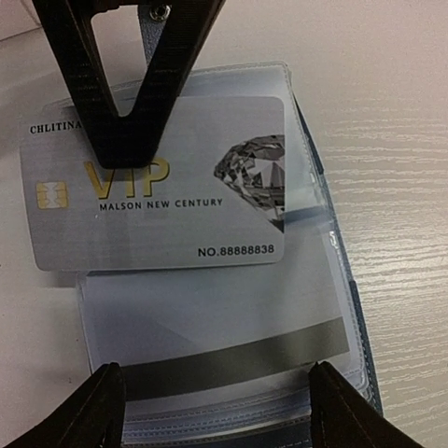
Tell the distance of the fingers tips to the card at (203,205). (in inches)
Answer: 2.3 in.
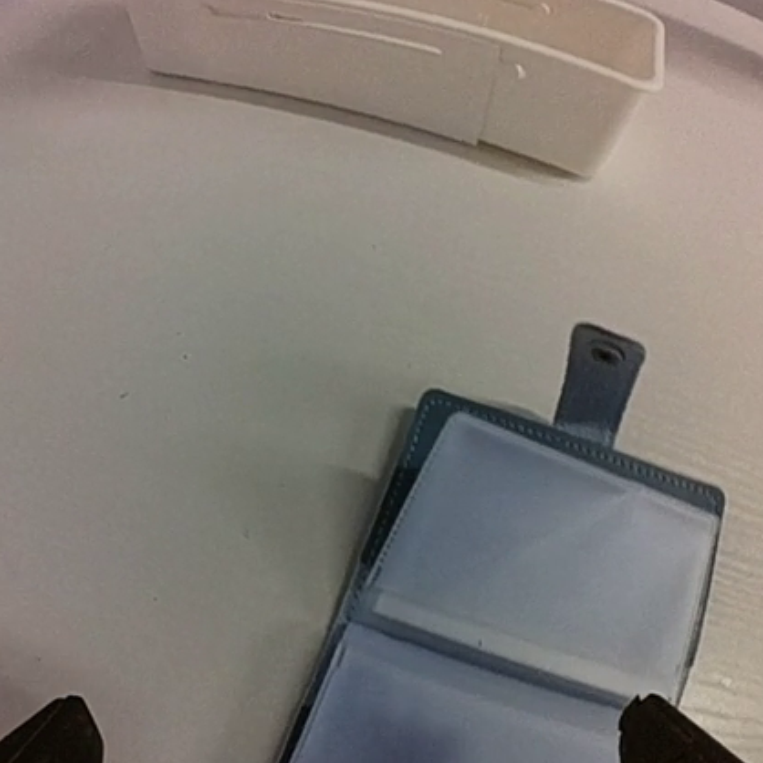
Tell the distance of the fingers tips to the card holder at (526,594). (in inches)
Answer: 3.4 in.
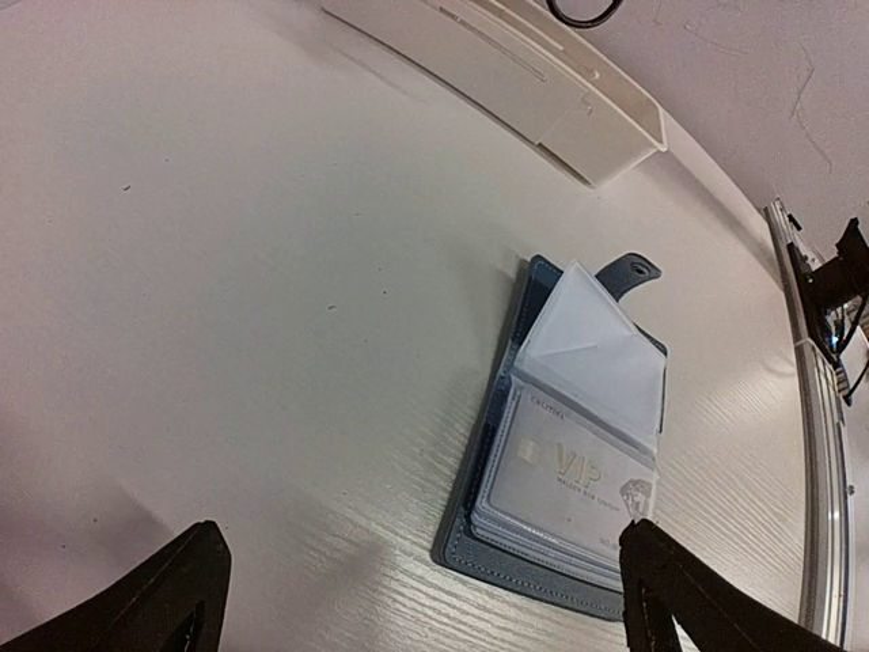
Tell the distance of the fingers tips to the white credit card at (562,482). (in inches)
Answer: 3.9 in.
